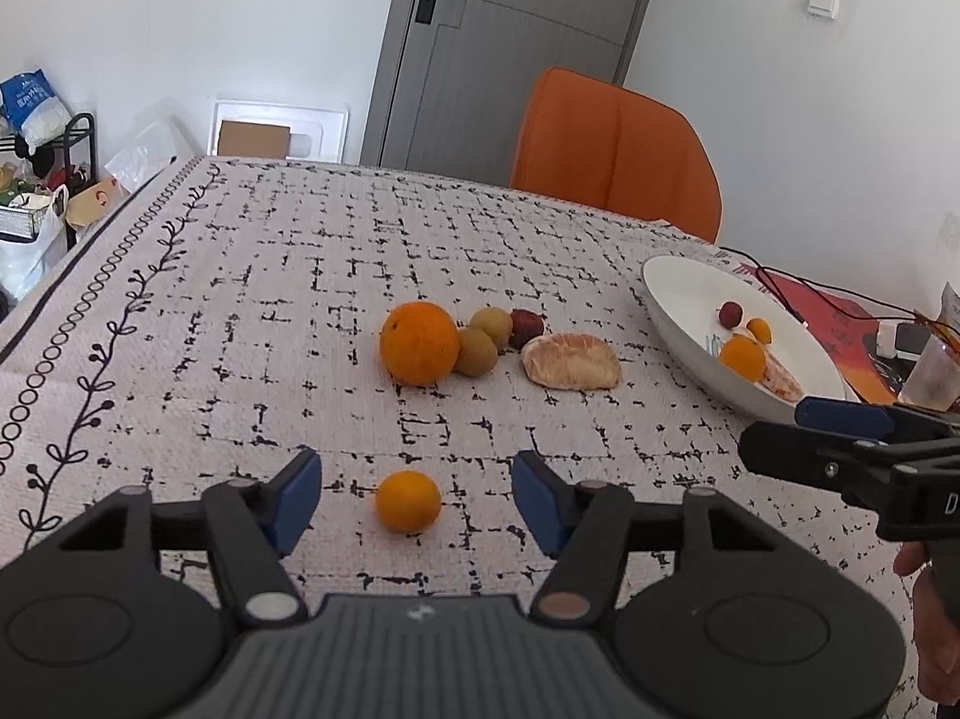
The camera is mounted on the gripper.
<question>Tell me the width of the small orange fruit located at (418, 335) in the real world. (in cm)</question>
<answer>4 cm</answer>
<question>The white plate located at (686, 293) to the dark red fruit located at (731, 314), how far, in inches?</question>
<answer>2 in</answer>
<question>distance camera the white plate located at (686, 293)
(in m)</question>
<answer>0.40 m</answer>
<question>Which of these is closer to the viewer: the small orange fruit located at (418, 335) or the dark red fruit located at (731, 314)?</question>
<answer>the small orange fruit</answer>
